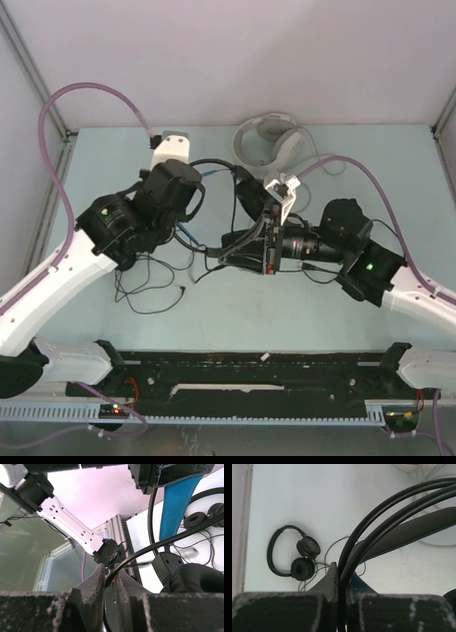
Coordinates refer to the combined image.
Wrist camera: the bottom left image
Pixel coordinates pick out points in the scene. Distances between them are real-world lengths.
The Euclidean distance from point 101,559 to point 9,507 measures 53 centimetres.
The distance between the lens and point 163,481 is 17 centimetres.
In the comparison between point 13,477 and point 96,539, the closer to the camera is point 13,477.
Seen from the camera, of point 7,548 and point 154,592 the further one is point 7,548.
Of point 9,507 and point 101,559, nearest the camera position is point 101,559.
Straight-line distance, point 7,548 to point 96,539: 124 centimetres.
